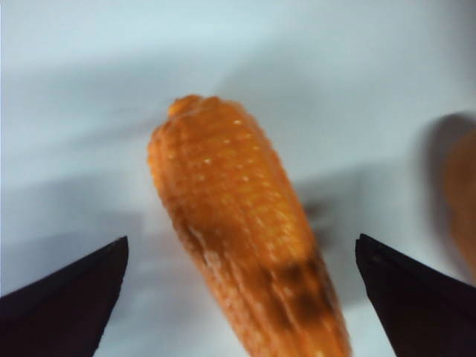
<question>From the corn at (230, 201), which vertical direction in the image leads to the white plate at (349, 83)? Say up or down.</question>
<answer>up</answer>
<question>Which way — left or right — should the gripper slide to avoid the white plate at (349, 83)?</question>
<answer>left</answer>
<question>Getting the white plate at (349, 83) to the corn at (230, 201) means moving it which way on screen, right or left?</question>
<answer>left</answer>
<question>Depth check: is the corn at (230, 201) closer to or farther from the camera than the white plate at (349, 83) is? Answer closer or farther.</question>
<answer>closer</answer>
